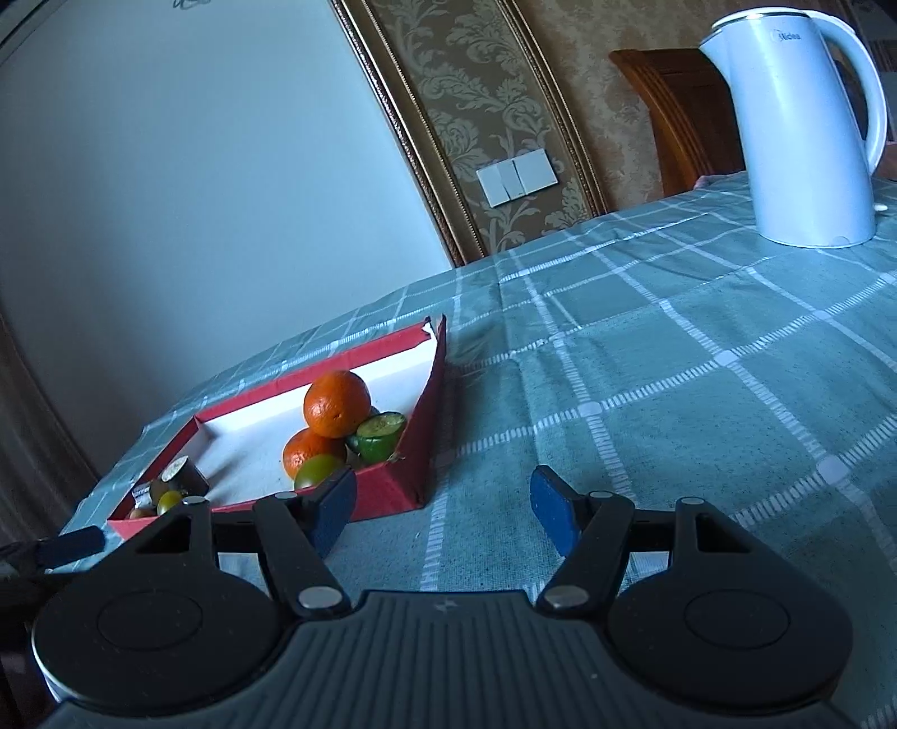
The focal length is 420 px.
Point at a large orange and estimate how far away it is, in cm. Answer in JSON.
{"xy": [337, 398], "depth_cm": 25.0}
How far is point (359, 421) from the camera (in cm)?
25.5
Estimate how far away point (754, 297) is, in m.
0.247
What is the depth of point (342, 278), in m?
0.942
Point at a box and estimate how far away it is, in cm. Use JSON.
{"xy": [235, 441], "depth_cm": 40.2}
